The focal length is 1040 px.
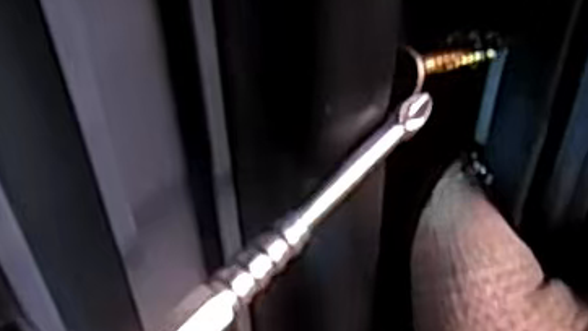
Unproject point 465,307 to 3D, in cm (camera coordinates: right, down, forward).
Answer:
(3.1, 2.6, 18.6)

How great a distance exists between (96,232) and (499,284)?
0.668m

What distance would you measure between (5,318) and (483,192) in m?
0.092

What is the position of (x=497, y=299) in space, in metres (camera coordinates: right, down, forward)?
(0.037, 0.024, 0.185)

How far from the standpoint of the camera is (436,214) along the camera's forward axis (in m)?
0.189

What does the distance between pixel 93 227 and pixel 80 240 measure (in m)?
0.015

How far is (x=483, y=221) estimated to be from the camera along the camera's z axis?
18.5 centimetres

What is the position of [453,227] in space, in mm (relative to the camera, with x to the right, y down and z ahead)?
(29, 11, 187)

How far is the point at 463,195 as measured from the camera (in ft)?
0.611

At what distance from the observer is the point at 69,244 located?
0.787 m

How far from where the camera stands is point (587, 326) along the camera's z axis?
18.7 centimetres

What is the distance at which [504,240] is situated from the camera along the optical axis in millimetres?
186

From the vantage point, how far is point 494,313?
18.6 cm

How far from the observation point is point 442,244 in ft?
0.619

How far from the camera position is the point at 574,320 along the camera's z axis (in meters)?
0.187

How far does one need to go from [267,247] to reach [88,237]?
0.681 m
